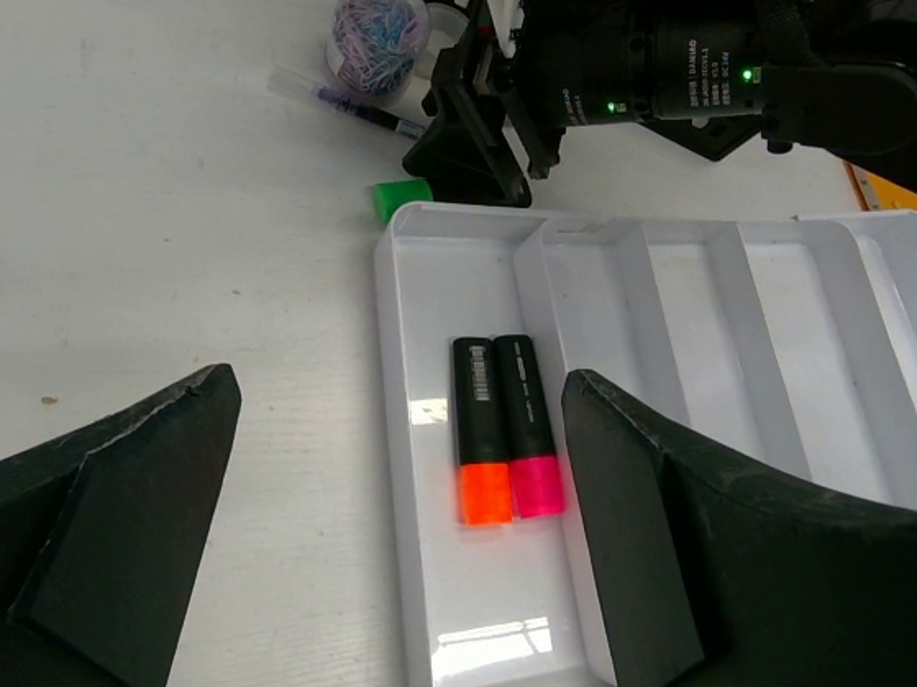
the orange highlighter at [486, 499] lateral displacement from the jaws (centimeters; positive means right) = +4.0
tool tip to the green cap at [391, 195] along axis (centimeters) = 21.8
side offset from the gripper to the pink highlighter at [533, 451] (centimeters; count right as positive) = +6.8
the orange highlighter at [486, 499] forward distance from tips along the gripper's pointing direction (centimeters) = 5.9
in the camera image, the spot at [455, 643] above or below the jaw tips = below
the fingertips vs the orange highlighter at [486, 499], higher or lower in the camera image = higher
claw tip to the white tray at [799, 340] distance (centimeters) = 42.5
